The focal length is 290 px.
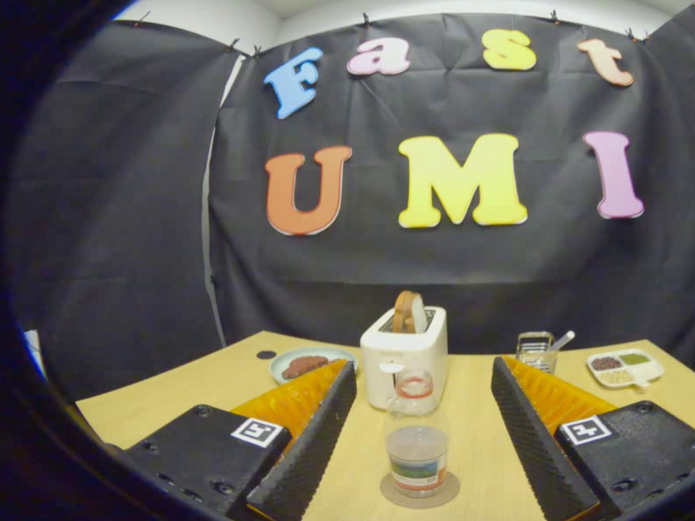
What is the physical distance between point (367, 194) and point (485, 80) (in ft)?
1.752

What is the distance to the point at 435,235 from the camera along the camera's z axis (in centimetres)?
68.6

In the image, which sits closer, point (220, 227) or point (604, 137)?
point (604, 137)

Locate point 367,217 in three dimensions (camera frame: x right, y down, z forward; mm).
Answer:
(52, -133, 771)

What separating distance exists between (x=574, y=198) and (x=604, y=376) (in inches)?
19.15

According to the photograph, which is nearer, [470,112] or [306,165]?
[470,112]

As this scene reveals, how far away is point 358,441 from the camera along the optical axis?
341 millimetres

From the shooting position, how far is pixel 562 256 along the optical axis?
544 mm

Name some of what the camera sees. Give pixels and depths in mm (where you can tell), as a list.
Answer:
- white toaster [403, 355]: 391 mm
- clear glass cup [535, 351]
- white divided dish [626, 368]: 297 mm
- round brown coaster [421, 502]
- wooden table [471, 451]: 273 mm
- clear plastic bottle [416, 438]

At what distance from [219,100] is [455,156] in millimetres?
1109

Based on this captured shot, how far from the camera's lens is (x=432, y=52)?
67.0 centimetres

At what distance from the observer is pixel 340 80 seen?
82.3 cm

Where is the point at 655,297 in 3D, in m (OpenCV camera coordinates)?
(0.797, 0.130, 0.421)

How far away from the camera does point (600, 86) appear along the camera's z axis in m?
0.434

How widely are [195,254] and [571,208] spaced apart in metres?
1.200

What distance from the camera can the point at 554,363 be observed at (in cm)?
37.5

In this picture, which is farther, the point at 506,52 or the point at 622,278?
the point at 506,52

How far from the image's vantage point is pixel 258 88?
3.314 feet
